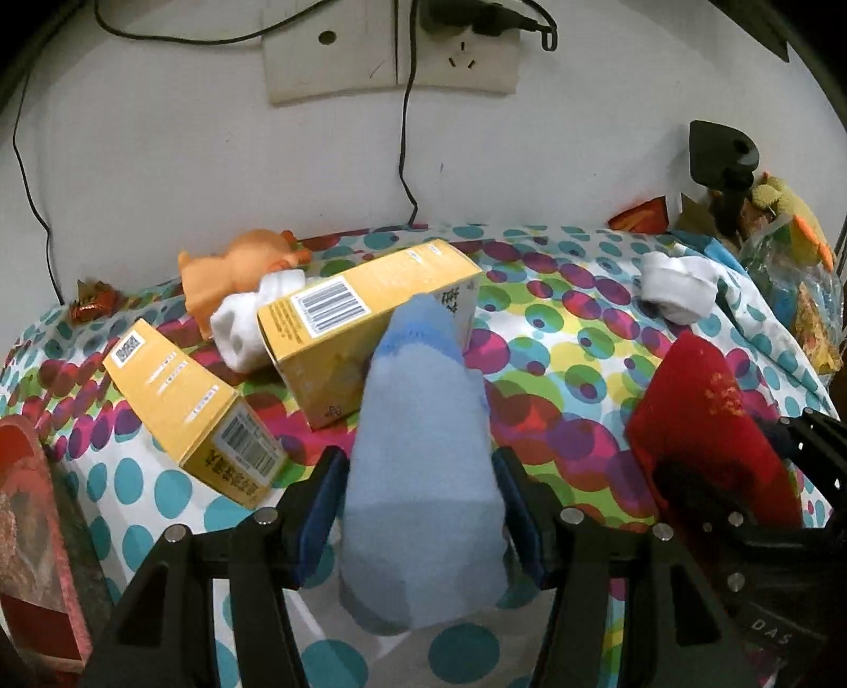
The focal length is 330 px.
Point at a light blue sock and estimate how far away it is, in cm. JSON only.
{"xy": [418, 423], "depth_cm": 8.3}
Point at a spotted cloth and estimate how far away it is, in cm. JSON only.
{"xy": [556, 327], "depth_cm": 17.7}
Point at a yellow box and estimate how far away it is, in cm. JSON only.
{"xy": [359, 306], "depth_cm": 11.1}
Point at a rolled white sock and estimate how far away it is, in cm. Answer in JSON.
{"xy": [238, 327], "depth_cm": 12.4}
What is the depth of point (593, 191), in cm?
24.4
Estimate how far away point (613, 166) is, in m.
0.22
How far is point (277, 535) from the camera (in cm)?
6.9
